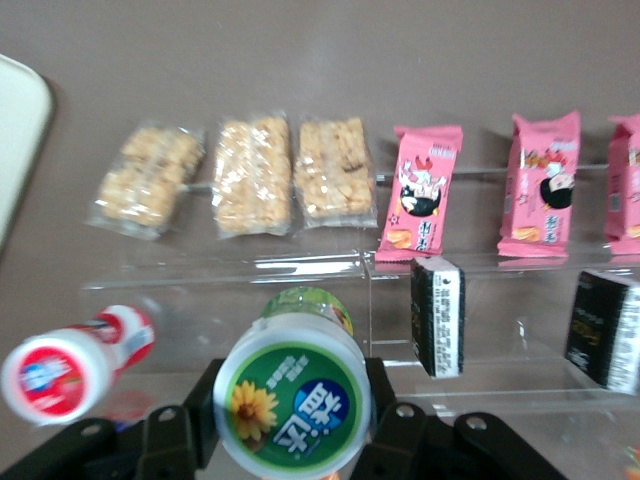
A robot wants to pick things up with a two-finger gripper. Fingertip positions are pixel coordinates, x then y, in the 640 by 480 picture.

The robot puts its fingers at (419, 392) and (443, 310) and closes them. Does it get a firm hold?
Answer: No

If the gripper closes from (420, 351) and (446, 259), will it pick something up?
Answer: No

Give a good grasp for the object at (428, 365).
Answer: [[399, 312], [467, 311]]

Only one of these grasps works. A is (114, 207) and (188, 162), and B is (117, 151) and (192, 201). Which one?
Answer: B

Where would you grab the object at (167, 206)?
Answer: [[111, 165], [190, 205]]

